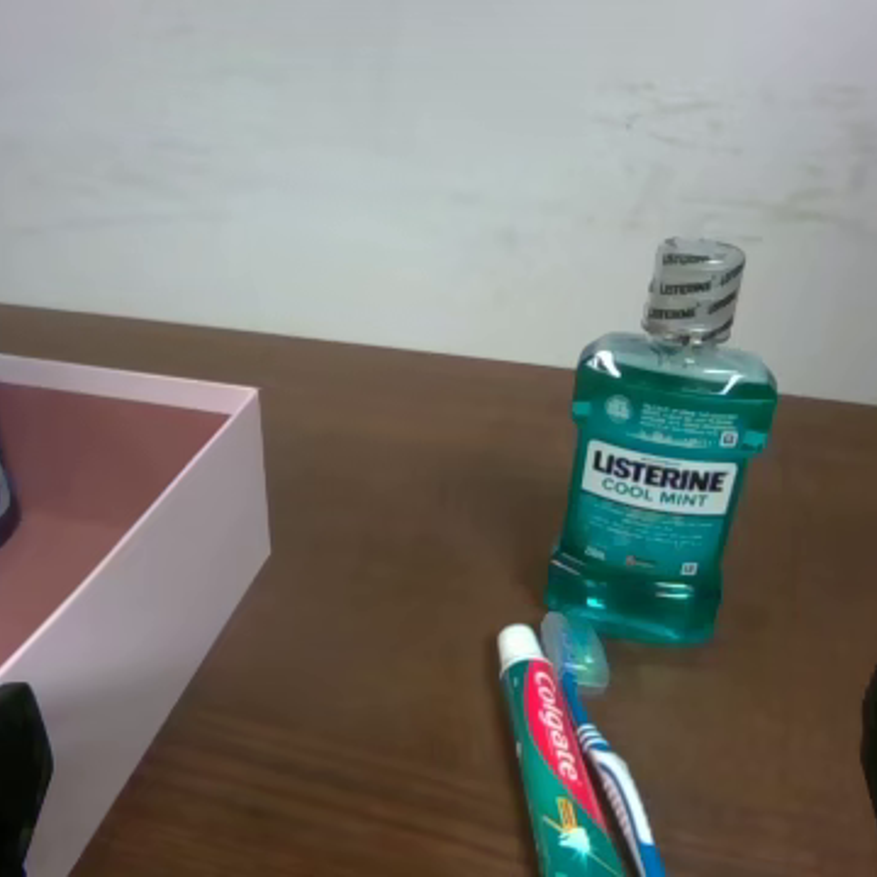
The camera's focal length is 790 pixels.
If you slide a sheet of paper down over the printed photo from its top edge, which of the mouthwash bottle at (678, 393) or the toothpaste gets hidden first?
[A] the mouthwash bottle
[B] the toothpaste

A

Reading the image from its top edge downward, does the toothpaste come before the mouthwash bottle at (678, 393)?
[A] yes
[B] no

B

